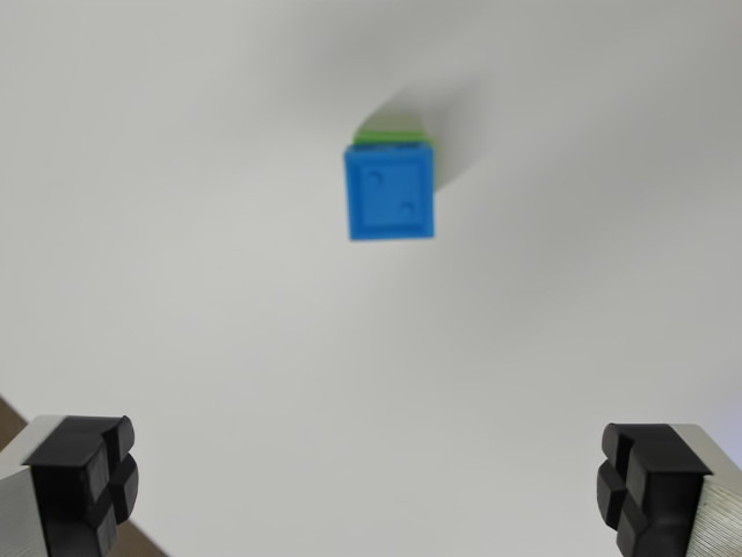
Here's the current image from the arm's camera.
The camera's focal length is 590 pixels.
I need the width of the blue cube near [387, 174]. I need it in inches. Answer in JSON. -> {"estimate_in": 2.0}
